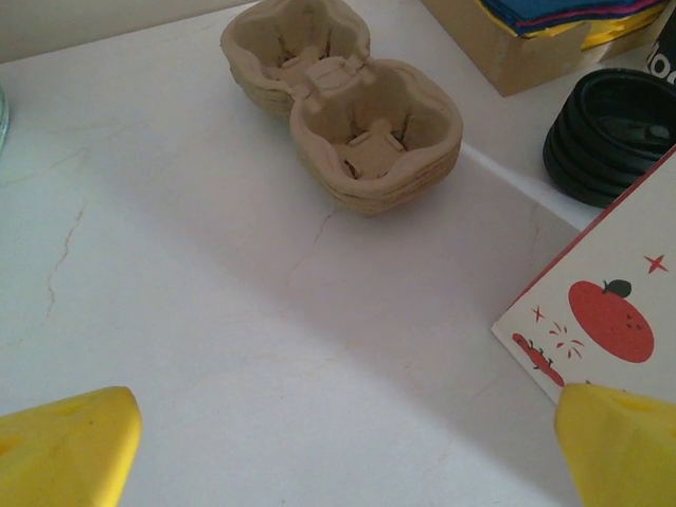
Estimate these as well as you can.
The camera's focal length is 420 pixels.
### What's the depth of the surface at [448, 220] in this frame, in millimetres? Answer in JSON.
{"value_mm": 320}

### Tell me how far into the scene the surface at [564, 379] sits, measured from the camera. (in millimetres) Answer in JSON.
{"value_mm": 226}

### What distance is the surface at [650, 247] from the camera at, in millimetres? Answer in JSON.
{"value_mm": 137}

### Guess how far the surface at [228, 453] is from the lens. (in millimetres) Answer in JSON.
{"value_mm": 259}

### Could you work out the distance between the surface at [650, 247] and the surface at [564, 379], in millimetres? Answer in JSON.
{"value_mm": 116}

### How far apart are the surface at [508, 54] and the surface at [213, 29] in real space, point to point, in millimetres? Answer in JSON.
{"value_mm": 303}

